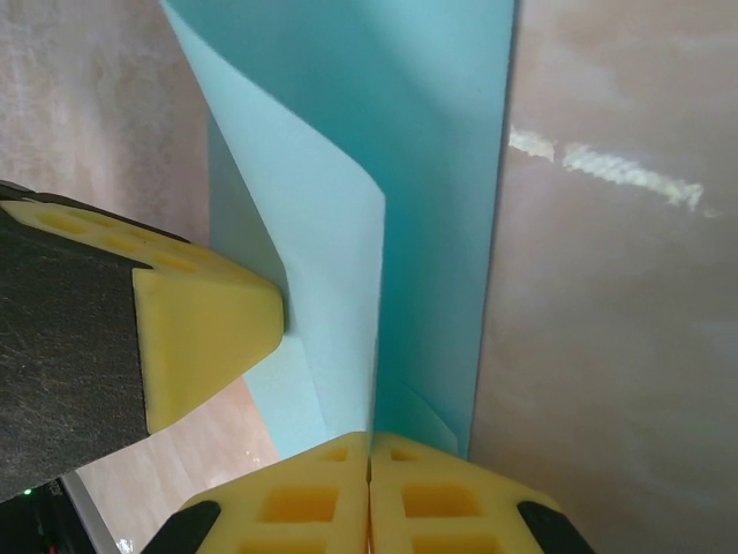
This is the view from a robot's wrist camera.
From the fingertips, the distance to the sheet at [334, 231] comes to 4.8 cm.
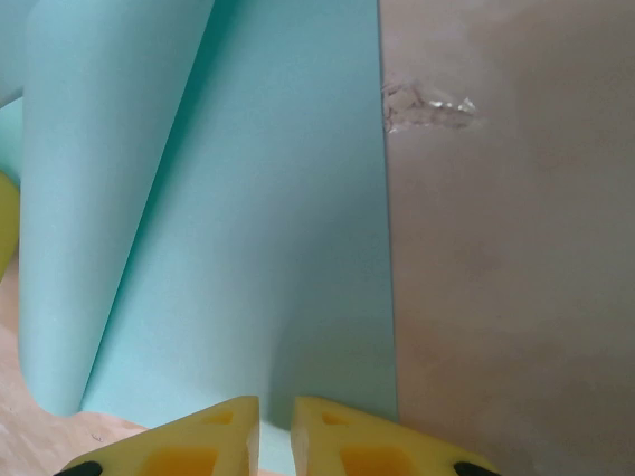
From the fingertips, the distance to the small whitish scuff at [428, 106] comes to 6.7 cm.
